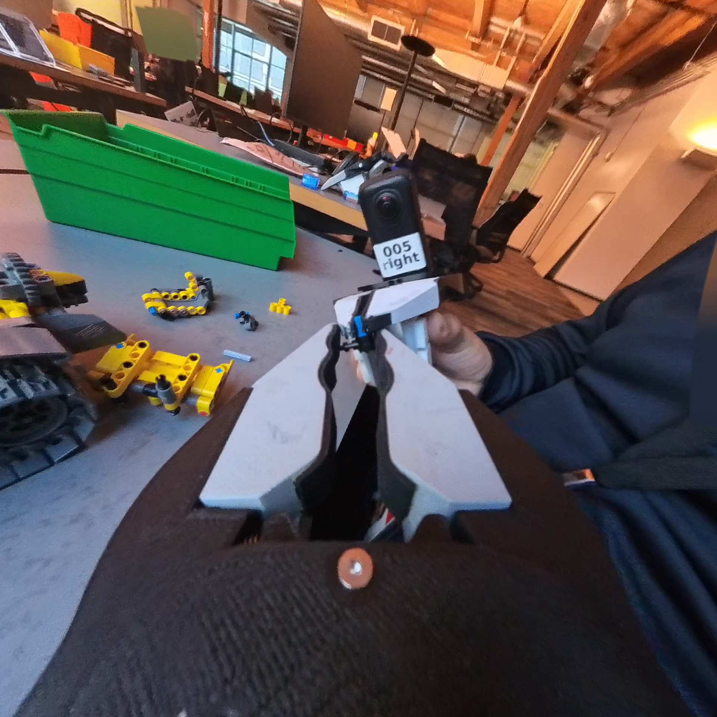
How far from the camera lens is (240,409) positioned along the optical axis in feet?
0.284

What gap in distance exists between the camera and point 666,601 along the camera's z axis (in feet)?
0.428

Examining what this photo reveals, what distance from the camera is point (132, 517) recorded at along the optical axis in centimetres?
6.1

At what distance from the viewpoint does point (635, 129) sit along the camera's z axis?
442.8 cm

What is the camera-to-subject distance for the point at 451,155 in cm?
163.6

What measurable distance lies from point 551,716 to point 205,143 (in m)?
0.916

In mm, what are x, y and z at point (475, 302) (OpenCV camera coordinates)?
(1180, -566, 3031)

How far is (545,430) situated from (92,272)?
43.5 centimetres

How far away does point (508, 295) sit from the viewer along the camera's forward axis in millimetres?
3719

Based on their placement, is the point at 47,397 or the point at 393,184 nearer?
the point at 47,397

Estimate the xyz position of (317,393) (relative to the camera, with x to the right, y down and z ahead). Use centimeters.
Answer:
(-1.3, 1.1, 9.2)

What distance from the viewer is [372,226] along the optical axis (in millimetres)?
250

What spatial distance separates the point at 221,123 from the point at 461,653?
1185 millimetres

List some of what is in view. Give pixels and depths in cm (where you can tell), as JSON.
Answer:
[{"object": "yellow beam assembly", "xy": [163, 369]}, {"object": "grey axle", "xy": [237, 355]}, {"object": "green bin", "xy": [155, 201], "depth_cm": 35.9}]

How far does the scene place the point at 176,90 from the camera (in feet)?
9.043

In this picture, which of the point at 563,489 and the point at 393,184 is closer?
the point at 563,489

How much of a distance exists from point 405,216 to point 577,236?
607.4cm
